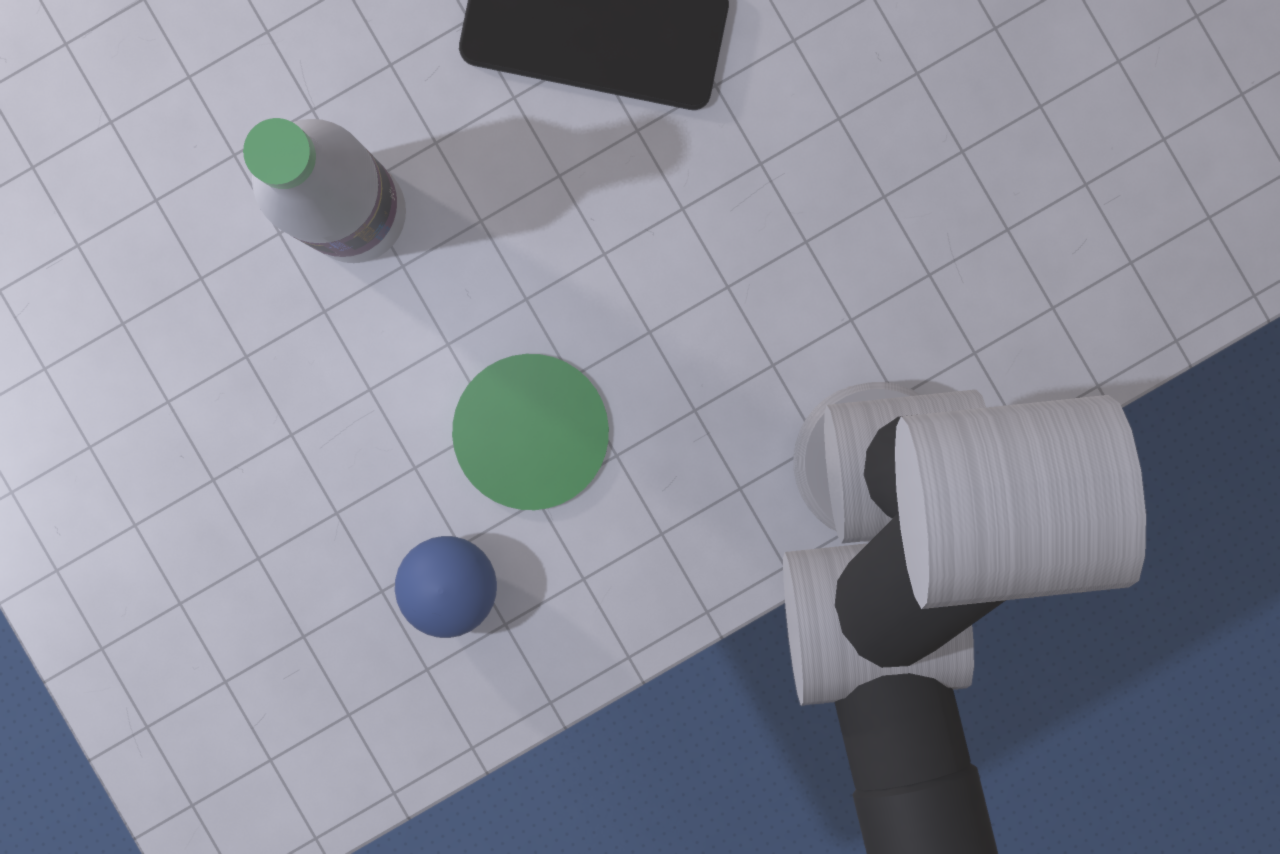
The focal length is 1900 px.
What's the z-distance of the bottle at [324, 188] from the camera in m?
0.910 m

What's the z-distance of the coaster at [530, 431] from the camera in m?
1.083 m

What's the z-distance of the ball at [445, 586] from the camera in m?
1.030 m

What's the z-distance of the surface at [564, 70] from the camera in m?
1.079 m

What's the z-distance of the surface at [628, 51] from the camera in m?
1.079 m

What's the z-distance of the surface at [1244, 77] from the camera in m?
1.087 m

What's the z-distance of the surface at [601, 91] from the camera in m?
1.084 m

